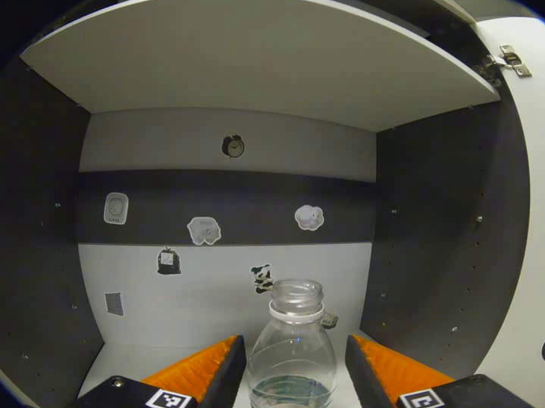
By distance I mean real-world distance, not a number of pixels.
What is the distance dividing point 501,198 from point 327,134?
27.0 centimetres

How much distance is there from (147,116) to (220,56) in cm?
17.1

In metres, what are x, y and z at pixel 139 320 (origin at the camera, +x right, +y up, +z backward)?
(-0.208, -0.189, -0.286)

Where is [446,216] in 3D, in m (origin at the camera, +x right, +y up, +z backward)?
(0.209, -0.011, -0.239)

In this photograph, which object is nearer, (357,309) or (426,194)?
(426,194)

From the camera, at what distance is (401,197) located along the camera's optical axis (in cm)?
32.2

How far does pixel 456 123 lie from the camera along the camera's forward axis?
0.736 ft

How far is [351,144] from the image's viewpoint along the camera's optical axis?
0.372m

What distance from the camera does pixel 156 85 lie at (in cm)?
23.7

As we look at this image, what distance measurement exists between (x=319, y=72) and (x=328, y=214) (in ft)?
0.742

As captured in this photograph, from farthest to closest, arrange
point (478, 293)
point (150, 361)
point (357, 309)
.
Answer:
point (357, 309) > point (150, 361) > point (478, 293)

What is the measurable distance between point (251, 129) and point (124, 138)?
7.36 inches

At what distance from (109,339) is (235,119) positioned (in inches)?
17.31

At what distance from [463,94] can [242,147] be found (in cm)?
30.0

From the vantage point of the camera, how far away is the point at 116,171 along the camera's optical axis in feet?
0.946

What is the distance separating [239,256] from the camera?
0.322 m

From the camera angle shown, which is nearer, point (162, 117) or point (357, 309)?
point (162, 117)

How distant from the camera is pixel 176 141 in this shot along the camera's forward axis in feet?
1.023

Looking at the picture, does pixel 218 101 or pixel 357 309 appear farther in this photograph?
pixel 357 309

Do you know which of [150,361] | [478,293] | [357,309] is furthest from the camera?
[357,309]

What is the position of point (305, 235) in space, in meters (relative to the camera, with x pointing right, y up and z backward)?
(0.048, -0.052, -0.344)

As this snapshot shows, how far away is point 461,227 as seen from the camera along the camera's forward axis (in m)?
0.213

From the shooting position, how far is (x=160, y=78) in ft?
0.727
